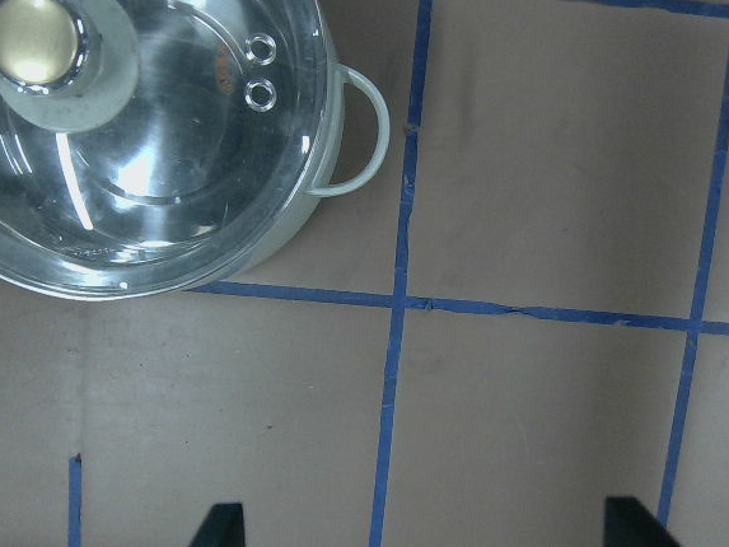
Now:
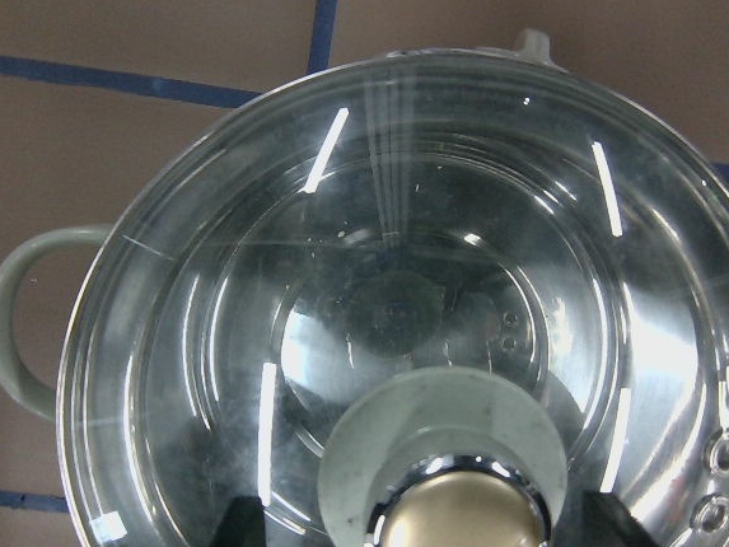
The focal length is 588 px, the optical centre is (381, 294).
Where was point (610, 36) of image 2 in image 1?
out of view
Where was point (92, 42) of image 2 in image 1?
out of view
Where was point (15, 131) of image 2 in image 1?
out of view
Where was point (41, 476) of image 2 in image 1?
out of view
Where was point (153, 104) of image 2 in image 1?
out of view
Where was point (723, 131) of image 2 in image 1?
out of view
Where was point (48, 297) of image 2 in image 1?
out of view
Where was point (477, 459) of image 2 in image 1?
out of view
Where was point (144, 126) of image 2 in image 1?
out of view
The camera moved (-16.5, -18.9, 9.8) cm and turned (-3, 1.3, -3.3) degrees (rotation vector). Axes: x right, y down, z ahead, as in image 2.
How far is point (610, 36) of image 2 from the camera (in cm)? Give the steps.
Match in image 1: out of view, so can't triangulate
Depth ≈ 30.1 cm
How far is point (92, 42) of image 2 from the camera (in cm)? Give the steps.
Match in image 1: out of view, so can't triangulate
Depth ≈ 29.2 cm
